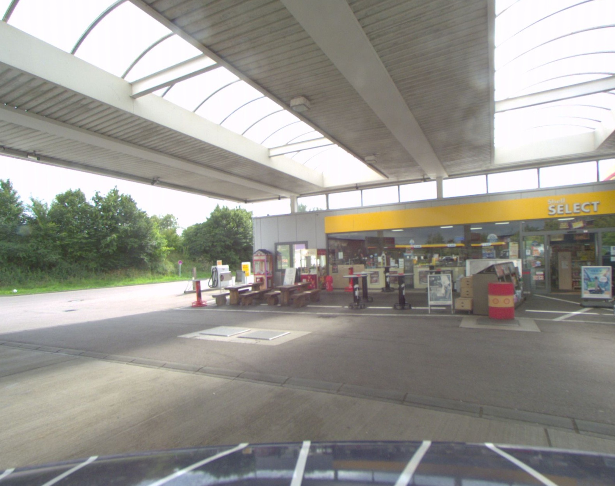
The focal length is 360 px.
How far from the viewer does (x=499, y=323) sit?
8581 millimetres

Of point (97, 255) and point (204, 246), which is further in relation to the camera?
point (204, 246)

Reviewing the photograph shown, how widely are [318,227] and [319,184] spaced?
2.28 meters

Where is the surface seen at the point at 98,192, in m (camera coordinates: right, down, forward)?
(-18.22, -4.34, 31.24)

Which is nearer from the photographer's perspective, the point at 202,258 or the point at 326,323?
the point at 326,323

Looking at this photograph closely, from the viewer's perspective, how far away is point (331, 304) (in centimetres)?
1380

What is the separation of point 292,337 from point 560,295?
11.2 meters

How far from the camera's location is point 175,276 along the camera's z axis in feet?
114

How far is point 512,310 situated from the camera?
9658 millimetres

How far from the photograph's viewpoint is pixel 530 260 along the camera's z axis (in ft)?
45.4

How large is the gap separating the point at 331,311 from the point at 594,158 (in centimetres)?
1093

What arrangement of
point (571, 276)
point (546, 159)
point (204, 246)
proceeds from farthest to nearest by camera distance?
1. point (204, 246)
2. point (571, 276)
3. point (546, 159)

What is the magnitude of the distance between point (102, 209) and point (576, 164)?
32859mm

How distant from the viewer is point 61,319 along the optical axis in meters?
13.5

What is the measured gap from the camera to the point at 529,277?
1282 centimetres

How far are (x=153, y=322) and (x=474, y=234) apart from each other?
1878 cm

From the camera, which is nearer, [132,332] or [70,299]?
[132,332]

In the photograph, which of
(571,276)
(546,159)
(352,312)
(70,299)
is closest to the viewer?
(352,312)

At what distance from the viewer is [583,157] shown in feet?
42.1

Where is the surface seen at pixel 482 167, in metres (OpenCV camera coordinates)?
(6.68, -2.87, 13.84)

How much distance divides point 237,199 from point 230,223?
77.5 ft

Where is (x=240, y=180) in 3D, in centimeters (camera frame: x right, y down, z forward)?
(-269, -242, 1421)

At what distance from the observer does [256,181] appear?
14.8 meters
